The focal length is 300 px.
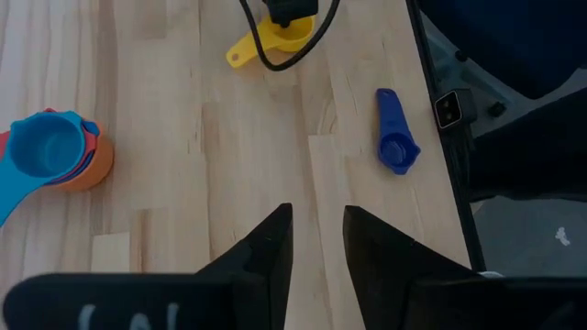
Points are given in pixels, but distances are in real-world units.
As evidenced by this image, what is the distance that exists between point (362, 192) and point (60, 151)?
366mm

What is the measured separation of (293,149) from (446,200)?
225 millimetres

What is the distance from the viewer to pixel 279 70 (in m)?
0.415

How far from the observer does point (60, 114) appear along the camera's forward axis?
31.2 cm

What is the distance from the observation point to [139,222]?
36.0 cm

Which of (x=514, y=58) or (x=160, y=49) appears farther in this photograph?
(x=514, y=58)

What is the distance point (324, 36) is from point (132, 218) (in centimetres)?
37.3

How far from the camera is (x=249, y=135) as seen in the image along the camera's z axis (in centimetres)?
40.4

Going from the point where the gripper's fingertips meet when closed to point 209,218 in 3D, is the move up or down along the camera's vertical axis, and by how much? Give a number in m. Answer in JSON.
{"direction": "down", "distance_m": 0.044}

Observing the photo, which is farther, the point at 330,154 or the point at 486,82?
the point at 486,82

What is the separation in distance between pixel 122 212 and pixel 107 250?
0.047 meters

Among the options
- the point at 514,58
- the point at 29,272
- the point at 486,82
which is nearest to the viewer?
the point at 29,272

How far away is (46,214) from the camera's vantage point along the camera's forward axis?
349 millimetres

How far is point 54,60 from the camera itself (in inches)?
15.60

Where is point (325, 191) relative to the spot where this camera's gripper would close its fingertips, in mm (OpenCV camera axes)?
(29, 12, 288)

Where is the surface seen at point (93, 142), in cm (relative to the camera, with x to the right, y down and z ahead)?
(-21.9, -2.8, 31.8)

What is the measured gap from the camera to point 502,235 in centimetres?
131.0

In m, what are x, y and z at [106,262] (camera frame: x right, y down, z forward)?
(-0.221, 0.111, 0.344)

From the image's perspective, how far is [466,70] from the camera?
1.376 m

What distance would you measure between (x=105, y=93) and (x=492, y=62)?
1044 mm

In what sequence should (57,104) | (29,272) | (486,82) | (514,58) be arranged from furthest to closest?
(486,82) > (514,58) > (57,104) > (29,272)

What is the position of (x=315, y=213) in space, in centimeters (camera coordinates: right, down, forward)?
(2.7, 5.9, 38.9)

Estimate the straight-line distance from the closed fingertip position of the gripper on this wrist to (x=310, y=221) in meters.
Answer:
0.281

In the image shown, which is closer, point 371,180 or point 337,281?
point 337,281

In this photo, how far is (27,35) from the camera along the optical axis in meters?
0.400

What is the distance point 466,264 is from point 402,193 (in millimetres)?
126

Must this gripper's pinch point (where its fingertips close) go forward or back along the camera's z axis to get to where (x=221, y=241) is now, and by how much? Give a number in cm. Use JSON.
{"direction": "forward", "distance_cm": 25.7}
